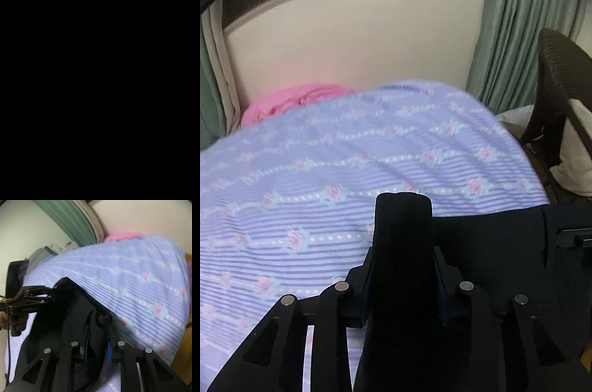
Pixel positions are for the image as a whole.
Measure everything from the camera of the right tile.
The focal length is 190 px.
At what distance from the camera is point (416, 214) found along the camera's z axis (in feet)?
0.399

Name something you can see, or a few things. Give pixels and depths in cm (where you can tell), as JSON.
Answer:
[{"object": "purple striped floral cover", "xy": [333, 169], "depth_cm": 22.6}, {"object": "dark wicker chair", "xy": [572, 100]}, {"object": "black pants", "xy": [491, 241], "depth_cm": 17.6}, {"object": "pink pillow", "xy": [295, 100], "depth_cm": 83.0}]

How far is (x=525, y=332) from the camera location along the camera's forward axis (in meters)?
0.041

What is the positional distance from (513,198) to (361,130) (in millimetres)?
241

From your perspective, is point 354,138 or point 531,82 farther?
point 531,82

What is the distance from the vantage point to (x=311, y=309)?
6.1 centimetres

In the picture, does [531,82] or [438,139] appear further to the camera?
[531,82]

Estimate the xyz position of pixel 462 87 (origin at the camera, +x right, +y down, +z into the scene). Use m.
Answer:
(0.434, -0.728, 1.029)

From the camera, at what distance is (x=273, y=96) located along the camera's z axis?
825 mm

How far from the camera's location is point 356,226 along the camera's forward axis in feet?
0.594

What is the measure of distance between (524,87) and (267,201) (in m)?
1.452

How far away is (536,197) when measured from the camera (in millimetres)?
213

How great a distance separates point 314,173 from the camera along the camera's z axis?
8.66 inches

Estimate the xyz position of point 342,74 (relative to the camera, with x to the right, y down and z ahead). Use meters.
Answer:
(-0.309, -0.692, 0.864)

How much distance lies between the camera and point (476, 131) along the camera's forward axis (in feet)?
0.846

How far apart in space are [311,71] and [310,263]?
3.542ft

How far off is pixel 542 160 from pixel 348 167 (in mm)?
545

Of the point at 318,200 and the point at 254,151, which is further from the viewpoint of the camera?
the point at 254,151
